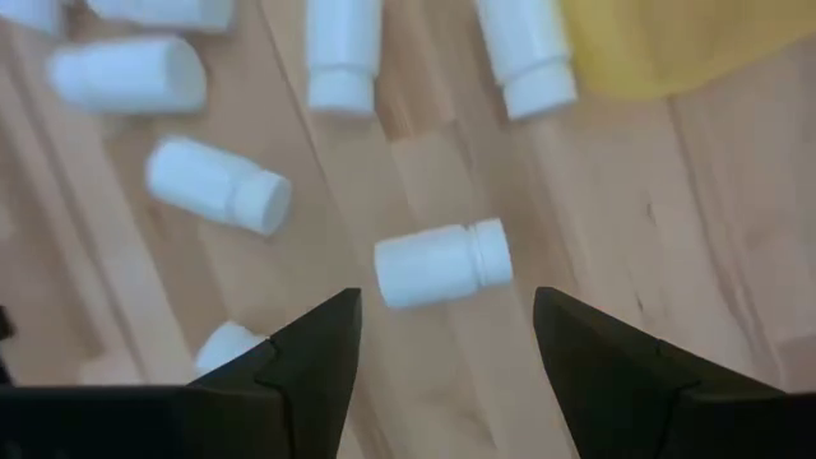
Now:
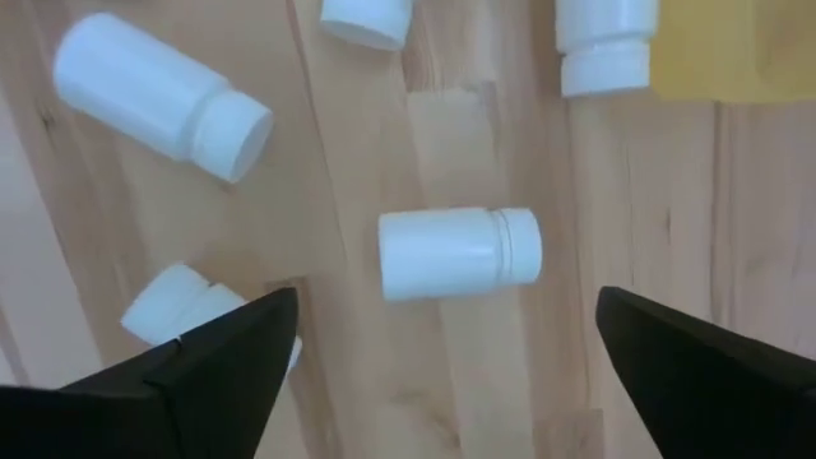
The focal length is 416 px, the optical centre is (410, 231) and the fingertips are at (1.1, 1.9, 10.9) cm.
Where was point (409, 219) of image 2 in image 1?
[398, 244]
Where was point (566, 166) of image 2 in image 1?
[535, 176]
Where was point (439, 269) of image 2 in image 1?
[424, 279]
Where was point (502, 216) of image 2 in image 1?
[474, 228]
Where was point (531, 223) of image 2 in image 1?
[497, 231]
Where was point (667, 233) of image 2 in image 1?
[651, 219]
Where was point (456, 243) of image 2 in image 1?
[434, 256]
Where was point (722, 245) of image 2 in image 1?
[713, 223]
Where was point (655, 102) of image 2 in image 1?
[606, 107]
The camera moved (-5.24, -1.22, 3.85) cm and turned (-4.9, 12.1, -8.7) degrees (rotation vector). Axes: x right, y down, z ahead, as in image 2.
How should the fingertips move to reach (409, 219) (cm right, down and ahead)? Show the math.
In image 1: (398, 244)
Lens distortion: small
Corrected for the turn = (398, 244) rotated by (4.9, -12.1, 8.7) degrees = (309, 199)
Shift in x = 309 - 409 = -100 px
Pixels from centre = 309 - 410 = -101 px
Depth = (focal length · move right - pixels from centre · move ahead) / shift = (416 · (-5.24) - (-101) · 3.85) / (-100) = (-2179.84 - (-388.85)) / (-100) = -1790.99 / (-100) = 17.9 cm
Right of the camera = (x - centre x) · depth / focal length = (409 - 410) · 17.9 / 416 = 0.0 cm
Down from the camera = (y - centre y) · depth / focal length = (219 - 231) · 17.9 / 416 = -0.5 cm
From the fingertips = (right, down, depth) - fingertips = (0.0, -0.5, 17.9) - (1.1, 1.9, 10.9) = (-1.1, -2.4, 7.0) cm
Between the fingers? no
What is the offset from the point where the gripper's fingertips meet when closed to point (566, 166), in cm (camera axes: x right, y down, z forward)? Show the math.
In image 1: (535, 176)
Lens distortion: small
Corrected for the turn = (535, 176) rotated by (4.9, -12.1, 8.7) degrees = (454, 155)
Shift in x = 454 - 566 = -112 px
Pixels from centre = 454 - 410 = 44 px
Depth = (focal length · move right - pixels from centre · move ahead) / shift = (416 · (-5.24) - 44 · 3.85) / (-112) = (-2179.84 - 169.4) / (-112) = -2349.24 / (-112) = 21.0 cm
Right of the camera = (x - centre x) · depth / focal length = (566 - 410) · 21.0 / 416 = 7.9 cm
Down from the camera = (y - centre y) · depth / focal length = (166 - 231) · 21.0 / 416 = -3.3 cm
From the fingertips = (right, down, depth) - fingertips = (7.9, -3.3, 21.0) - (1.1, 1.9, 10.9) = (6.8, -5.2, 10.1) cm
Between the fingers? no
